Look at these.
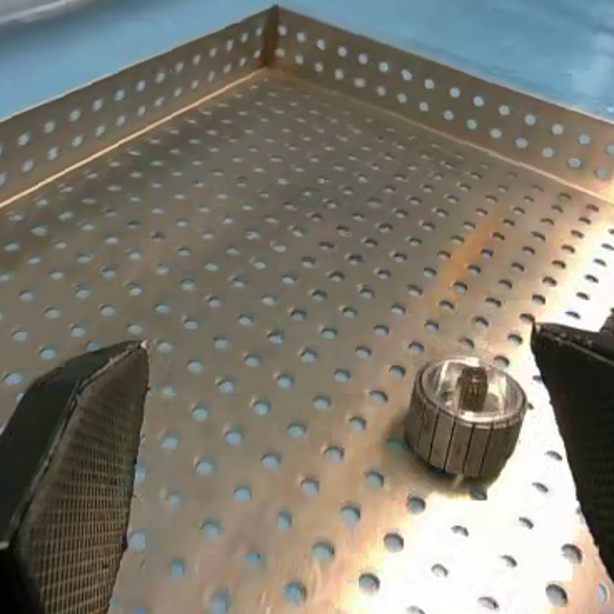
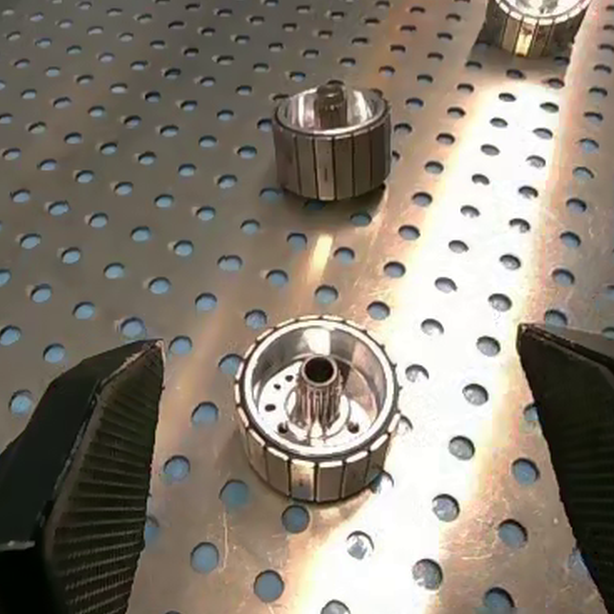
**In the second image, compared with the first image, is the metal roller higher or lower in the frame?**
higher

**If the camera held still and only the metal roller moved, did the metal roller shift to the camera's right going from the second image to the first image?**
yes

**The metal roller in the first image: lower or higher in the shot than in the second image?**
lower

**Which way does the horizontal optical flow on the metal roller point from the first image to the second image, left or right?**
left

